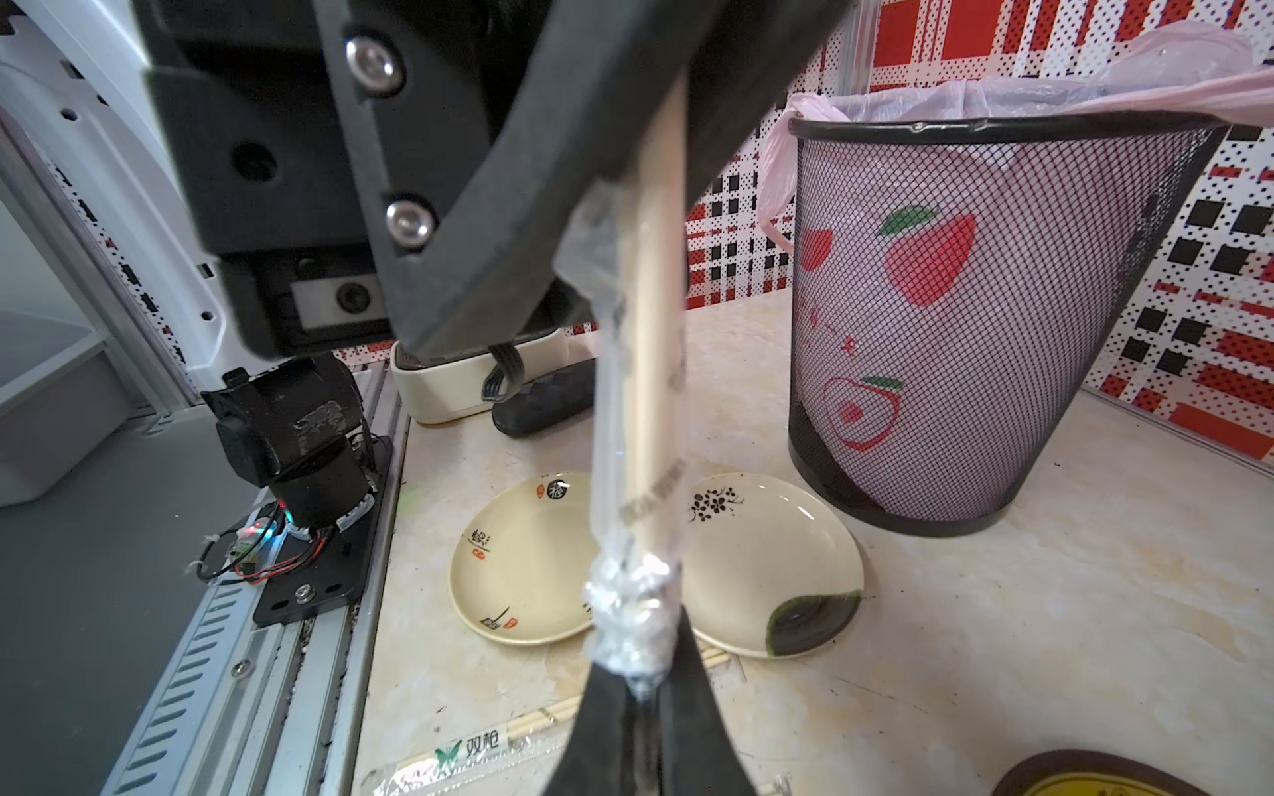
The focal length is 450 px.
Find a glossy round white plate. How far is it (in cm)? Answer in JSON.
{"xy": [772, 590], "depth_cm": 32.1}
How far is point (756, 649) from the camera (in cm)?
28.0
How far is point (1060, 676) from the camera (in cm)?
26.5
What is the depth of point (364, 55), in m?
0.07
